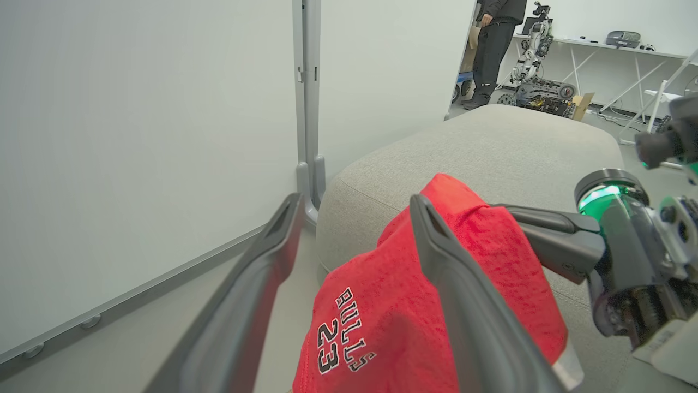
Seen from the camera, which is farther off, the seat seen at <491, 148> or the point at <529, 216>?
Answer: The seat seen at <491, 148>.
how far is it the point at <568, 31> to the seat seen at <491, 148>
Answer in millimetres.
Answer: 3317 millimetres.
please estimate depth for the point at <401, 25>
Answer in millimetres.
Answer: 895 millimetres.
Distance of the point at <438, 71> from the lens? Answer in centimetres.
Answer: 121.5 centimetres.
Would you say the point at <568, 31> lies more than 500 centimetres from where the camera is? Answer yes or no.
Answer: No.
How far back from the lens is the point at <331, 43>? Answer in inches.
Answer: 28.0 inches.
